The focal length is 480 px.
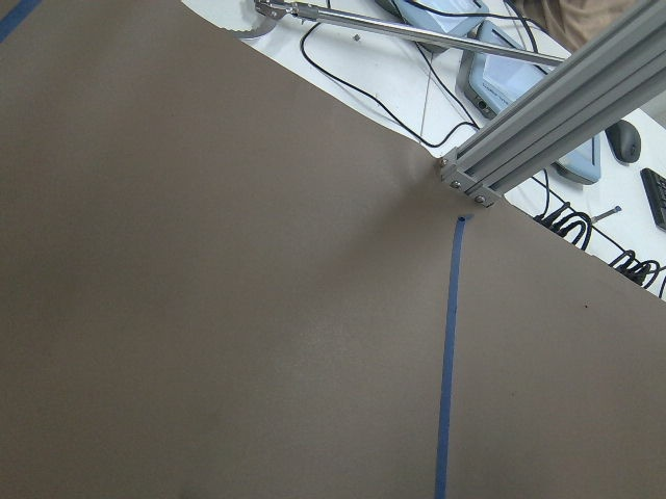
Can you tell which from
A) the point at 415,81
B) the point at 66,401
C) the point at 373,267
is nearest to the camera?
the point at 66,401

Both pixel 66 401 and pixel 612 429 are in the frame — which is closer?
pixel 66 401

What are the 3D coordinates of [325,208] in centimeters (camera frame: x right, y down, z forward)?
(-0.7, -3.7, 40.2)

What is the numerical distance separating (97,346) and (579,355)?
0.44m

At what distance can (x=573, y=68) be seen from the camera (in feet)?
1.22

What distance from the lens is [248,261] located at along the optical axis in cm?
34.6

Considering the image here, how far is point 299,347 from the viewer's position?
338 mm

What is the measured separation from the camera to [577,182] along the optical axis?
0.85 m

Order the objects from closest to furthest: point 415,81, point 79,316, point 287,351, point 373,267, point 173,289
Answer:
1. point 79,316
2. point 173,289
3. point 287,351
4. point 373,267
5. point 415,81

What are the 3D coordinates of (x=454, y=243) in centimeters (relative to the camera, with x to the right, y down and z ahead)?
(11.6, -0.8, 46.6)

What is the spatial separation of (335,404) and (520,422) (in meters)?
0.18

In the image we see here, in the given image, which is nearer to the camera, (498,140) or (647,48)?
(647,48)

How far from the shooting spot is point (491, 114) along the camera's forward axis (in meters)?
0.79

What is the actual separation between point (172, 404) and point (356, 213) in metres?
0.22

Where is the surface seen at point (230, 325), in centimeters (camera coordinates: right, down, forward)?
(-6.8, 4.9, 32.0)

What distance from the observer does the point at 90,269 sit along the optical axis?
0.29 metres

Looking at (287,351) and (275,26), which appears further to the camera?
(275,26)

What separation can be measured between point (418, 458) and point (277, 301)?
0.15 metres

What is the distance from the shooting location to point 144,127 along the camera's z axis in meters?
0.35

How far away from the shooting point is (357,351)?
14.21 inches

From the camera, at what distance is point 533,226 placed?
545mm

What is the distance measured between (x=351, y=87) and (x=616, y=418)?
496 millimetres

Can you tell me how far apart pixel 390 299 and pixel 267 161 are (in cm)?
15.1
